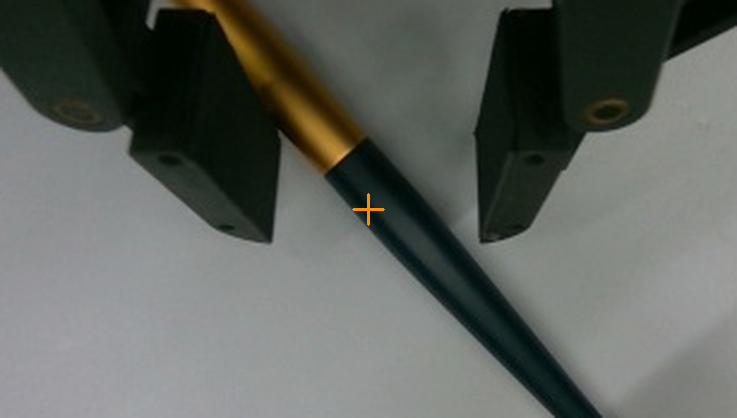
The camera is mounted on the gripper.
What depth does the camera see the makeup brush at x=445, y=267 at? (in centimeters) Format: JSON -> {"value_cm": 11.0}
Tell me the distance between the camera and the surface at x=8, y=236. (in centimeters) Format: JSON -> {"value_cm": 12.0}
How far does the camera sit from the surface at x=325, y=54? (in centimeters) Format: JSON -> {"value_cm": 11.5}
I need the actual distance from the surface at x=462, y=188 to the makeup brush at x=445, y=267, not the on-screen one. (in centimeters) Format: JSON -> {"value_cm": 1.9}
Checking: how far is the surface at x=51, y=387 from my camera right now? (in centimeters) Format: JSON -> {"value_cm": 12.3}
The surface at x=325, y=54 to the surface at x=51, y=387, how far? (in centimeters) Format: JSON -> {"value_cm": 9.7}
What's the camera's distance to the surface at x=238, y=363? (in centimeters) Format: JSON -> {"value_cm": 12.1}
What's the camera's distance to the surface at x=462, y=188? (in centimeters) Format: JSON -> {"value_cm": 11.6}
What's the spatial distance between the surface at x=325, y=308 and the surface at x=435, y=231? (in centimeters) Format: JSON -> {"value_cm": 3.1}
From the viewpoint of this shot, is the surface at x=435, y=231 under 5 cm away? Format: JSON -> {"value": false}
